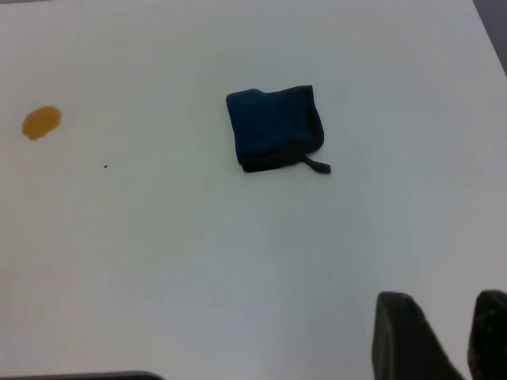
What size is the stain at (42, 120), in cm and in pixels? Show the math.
Actual span ≈ 5.2 cm
Opposite edges: (23, 134), (58, 110)
Span in the image = sqrt((58 - 23)^2 + (134 - 110)^2) = 42 px
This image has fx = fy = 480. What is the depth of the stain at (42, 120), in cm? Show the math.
Distance from the camera = focal length * actual span / span in the image = 480 * 5.2 / 42 = 59.4 cm
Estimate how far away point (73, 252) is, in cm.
52.5
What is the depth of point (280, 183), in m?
0.556
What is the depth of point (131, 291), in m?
0.498
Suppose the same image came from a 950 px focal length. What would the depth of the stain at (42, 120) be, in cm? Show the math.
Distance from the camera = focal length * actual span / span in the image = 950 * 5.2 / 42 = 117.6 cm
